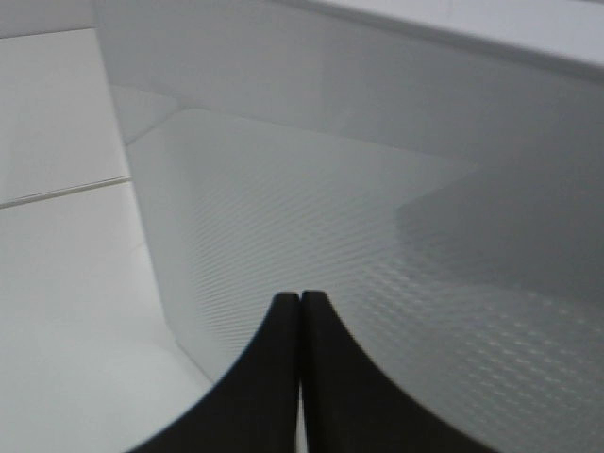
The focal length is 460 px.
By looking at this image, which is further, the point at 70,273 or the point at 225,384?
the point at 70,273

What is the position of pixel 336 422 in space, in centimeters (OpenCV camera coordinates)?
(0.5, 3.0, 6.5)

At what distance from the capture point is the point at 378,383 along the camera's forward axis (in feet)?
0.253

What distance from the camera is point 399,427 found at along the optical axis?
0.209 feet

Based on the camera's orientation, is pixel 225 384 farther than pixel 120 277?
No

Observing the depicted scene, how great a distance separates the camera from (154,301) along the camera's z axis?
1.275 feet

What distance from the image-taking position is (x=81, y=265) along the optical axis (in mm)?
431

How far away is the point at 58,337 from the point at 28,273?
0.317ft

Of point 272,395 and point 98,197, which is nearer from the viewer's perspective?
point 272,395

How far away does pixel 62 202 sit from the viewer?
52.4 cm

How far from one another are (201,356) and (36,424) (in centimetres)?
11.3

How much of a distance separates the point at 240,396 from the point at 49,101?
81.2 centimetres

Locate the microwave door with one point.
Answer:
(377, 264)

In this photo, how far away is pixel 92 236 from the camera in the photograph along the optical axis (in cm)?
46.7

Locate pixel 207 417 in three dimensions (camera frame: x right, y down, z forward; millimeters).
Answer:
(-13, 30, 67)

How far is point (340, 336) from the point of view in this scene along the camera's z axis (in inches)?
3.72

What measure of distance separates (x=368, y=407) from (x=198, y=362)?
0.908ft

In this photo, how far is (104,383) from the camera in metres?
0.325
